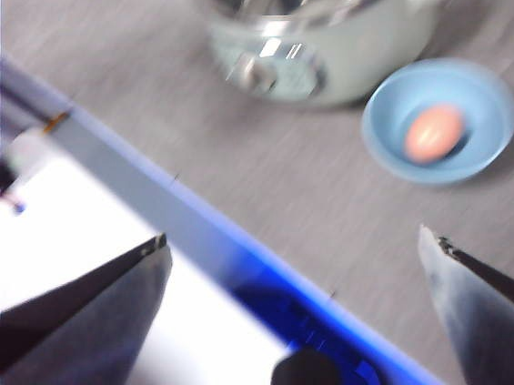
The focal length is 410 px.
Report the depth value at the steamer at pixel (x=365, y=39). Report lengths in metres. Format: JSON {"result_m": 0.350}
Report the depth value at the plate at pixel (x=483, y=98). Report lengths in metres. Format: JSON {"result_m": 0.369}
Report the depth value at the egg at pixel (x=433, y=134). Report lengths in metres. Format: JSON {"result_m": 0.364}
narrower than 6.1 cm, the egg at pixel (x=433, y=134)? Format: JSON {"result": true}
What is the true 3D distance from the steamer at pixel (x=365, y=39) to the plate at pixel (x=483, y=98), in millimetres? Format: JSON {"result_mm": 120}
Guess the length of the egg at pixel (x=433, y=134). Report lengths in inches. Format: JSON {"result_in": 2.4}
